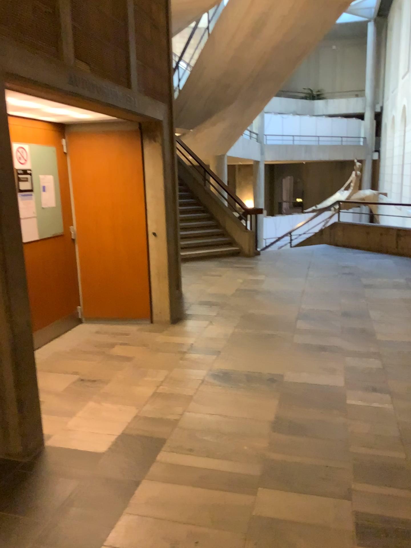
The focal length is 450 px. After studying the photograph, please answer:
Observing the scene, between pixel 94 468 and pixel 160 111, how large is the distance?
3.29 meters

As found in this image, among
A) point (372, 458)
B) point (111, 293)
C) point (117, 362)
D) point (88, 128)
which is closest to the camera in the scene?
point (372, 458)

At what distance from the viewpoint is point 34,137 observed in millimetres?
4180

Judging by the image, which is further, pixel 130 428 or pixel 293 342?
pixel 293 342

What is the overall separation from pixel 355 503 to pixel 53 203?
366 centimetres

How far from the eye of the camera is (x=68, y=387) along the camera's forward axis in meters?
3.39

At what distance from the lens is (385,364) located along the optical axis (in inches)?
144

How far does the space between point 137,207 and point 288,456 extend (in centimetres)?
298

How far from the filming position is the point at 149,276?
4805 mm

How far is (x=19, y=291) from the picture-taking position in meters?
2.51

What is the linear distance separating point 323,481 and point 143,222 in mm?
3122

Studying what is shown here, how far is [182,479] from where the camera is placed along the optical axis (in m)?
2.34

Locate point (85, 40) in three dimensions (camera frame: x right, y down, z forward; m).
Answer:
(-0.97, -1.85, 3.70)

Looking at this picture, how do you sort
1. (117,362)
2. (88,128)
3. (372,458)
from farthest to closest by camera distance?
1. (88,128)
2. (117,362)
3. (372,458)

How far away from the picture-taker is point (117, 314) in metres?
4.95

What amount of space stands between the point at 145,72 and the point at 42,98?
2034 millimetres

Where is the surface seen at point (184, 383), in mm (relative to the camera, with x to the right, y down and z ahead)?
(-155, 871, 3439)

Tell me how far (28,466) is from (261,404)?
1.49 m

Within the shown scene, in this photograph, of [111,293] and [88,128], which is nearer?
[88,128]

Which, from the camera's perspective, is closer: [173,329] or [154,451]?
[154,451]

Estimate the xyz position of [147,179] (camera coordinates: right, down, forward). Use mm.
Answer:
(-574, -890, 4590)

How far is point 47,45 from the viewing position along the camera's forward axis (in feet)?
10.3

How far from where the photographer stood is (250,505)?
2.15m
